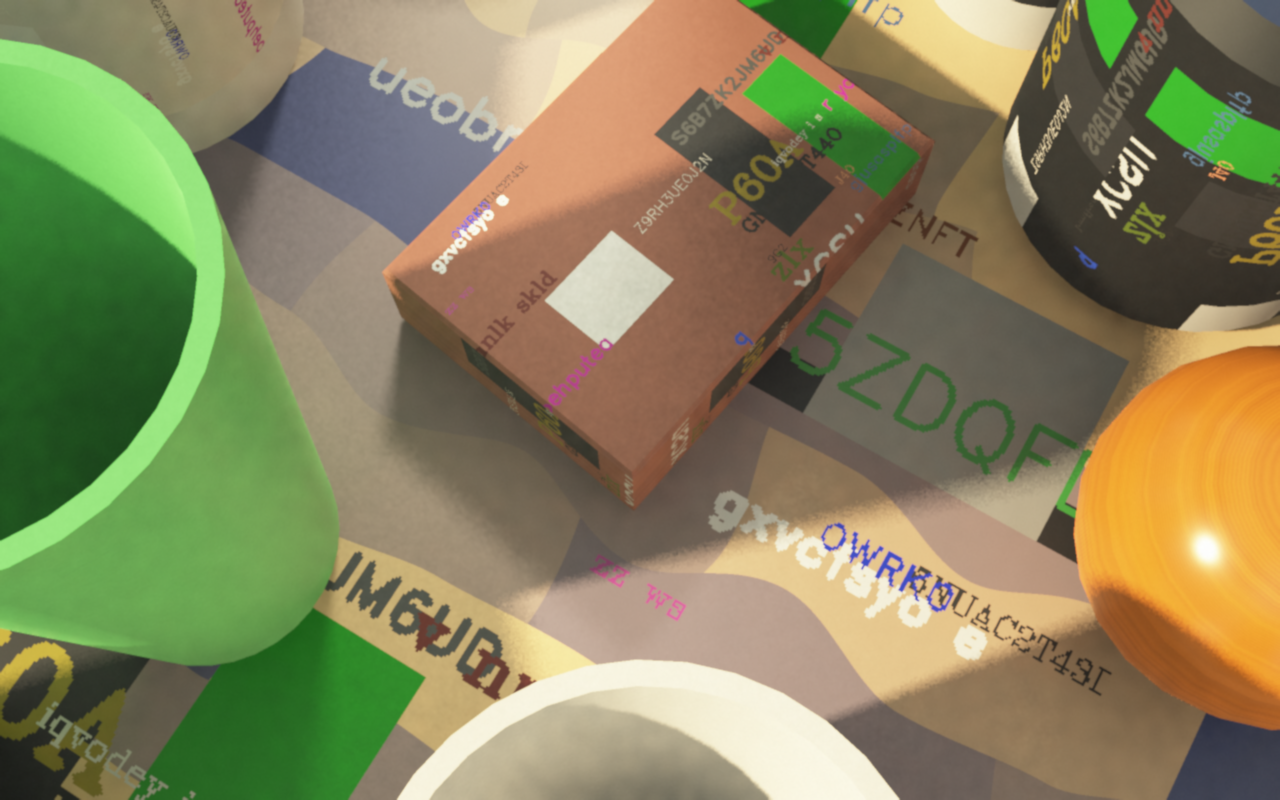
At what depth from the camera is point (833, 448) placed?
268mm

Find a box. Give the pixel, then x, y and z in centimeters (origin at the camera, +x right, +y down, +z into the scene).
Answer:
[658, 234], at (0.3, -3.0, 25.8)

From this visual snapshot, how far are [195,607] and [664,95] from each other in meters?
0.13

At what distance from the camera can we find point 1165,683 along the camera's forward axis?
22.7 centimetres

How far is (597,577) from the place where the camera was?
0.853 ft

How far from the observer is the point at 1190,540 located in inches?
8.34

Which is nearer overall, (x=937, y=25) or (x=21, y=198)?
(x=21, y=198)

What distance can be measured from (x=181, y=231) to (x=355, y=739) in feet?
0.34

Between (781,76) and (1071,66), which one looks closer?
(1071,66)

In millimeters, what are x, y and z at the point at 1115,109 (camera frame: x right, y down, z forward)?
(75, -46, 226)

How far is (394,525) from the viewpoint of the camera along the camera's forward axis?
0.864 feet

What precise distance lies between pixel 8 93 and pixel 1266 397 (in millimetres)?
178

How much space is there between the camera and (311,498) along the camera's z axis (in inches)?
8.96

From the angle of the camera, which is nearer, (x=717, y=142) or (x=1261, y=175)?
(x=1261, y=175)

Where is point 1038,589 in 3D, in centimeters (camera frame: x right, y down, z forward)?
(7.2, 3.4, 25.9)

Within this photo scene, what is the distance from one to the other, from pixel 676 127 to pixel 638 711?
12.4 centimetres

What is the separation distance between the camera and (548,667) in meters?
0.26

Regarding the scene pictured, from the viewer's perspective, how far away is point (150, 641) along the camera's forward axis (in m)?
0.21
